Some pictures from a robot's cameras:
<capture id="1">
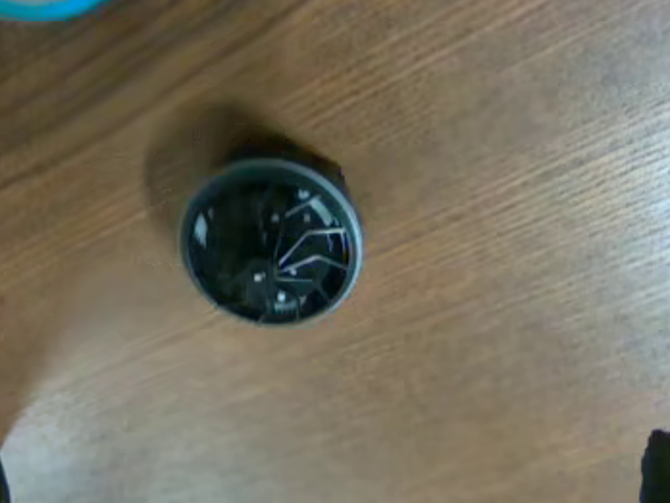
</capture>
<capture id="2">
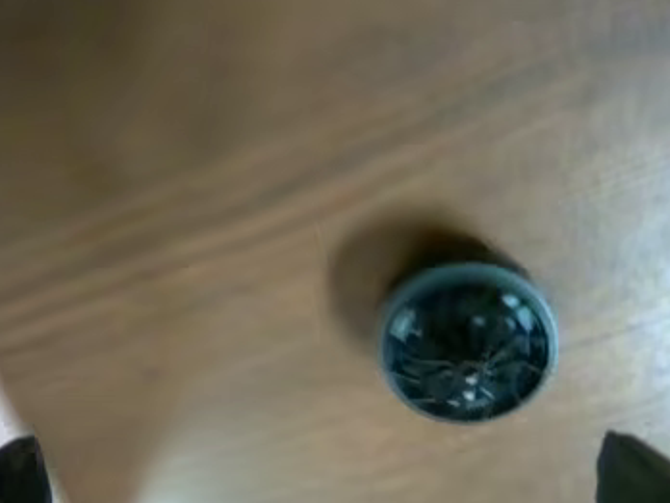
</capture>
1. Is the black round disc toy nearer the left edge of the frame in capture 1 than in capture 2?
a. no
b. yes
b.
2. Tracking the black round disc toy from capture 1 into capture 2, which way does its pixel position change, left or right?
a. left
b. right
b.
